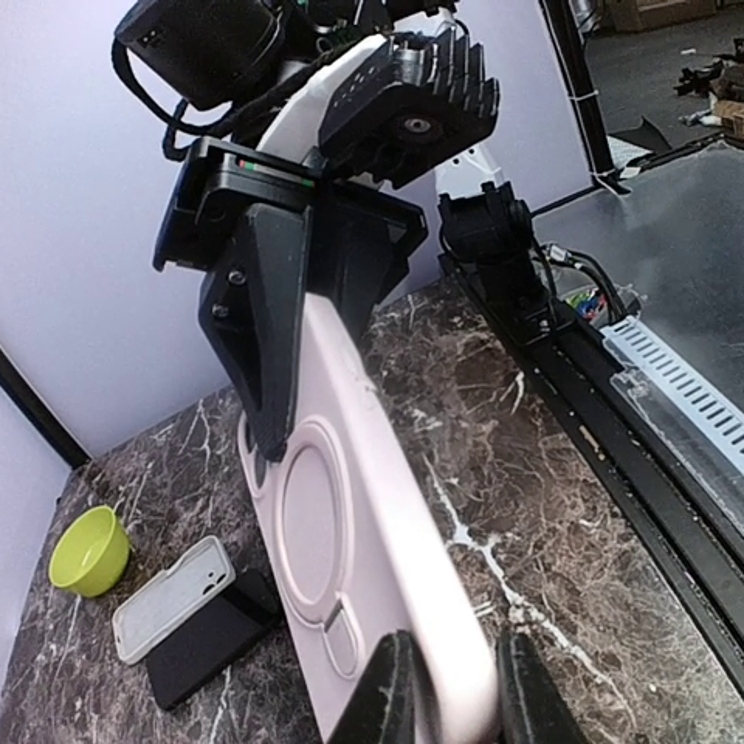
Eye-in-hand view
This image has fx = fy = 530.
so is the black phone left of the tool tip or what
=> yes
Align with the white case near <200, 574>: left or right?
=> left
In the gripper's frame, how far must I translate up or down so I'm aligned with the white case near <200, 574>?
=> down 10.7 inches
